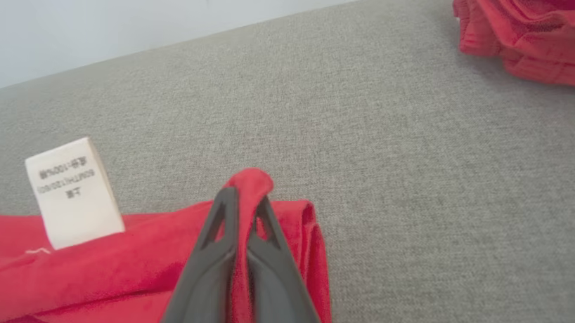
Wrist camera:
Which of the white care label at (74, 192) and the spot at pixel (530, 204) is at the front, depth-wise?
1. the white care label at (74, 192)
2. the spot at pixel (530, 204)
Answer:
1
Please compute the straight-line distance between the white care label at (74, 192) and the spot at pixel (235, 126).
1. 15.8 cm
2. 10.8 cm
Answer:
2
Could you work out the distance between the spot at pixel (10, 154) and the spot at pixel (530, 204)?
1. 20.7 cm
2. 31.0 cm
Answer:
2
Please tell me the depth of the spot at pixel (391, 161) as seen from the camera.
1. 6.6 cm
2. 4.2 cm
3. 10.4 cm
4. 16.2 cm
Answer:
4
